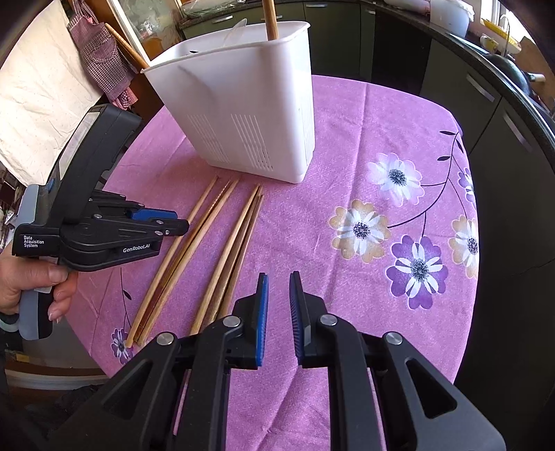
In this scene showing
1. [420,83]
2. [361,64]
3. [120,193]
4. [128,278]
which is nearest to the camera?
[128,278]

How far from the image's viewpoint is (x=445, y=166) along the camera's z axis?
0.685 feet

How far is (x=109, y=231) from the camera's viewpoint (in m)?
0.109

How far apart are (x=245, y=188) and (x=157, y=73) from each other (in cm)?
16.0

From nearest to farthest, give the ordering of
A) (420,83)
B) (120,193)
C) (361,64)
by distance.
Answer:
(120,193), (420,83), (361,64)

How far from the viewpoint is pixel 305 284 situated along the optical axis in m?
0.190

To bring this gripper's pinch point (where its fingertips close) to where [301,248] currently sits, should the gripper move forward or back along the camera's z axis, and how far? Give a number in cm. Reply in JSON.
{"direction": "forward", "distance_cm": 7.4}

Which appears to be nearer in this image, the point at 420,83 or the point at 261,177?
the point at 261,177

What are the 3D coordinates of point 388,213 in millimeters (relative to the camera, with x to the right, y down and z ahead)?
(118, -16, 201)

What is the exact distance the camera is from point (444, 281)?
0.529 ft

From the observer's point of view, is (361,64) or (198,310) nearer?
(198,310)

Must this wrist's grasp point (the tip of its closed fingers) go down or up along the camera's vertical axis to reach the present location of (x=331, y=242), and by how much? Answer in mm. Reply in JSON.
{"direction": "up", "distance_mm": 23}

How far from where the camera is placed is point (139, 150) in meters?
0.329

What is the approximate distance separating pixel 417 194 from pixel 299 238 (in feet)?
0.483

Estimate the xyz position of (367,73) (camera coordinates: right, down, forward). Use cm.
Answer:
(69.1, -116.7, 118.2)

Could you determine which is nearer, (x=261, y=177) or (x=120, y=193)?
(x=261, y=177)

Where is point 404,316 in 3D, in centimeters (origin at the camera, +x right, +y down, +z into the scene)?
(11.9, 8.1, 15.9)

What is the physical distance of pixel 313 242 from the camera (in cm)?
20.4

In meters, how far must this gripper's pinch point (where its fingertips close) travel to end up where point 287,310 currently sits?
0.066

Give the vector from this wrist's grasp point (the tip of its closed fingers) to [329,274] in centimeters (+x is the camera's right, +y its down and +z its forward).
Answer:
(4.9, 0.5, 6.0)

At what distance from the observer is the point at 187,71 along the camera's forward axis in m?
0.119

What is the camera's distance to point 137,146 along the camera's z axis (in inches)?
13.32

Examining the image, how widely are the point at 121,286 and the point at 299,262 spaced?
233 millimetres

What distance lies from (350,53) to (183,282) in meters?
1.853

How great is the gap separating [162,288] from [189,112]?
0.186m

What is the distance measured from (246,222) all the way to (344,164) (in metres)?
0.130

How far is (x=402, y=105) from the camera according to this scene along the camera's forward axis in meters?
0.263
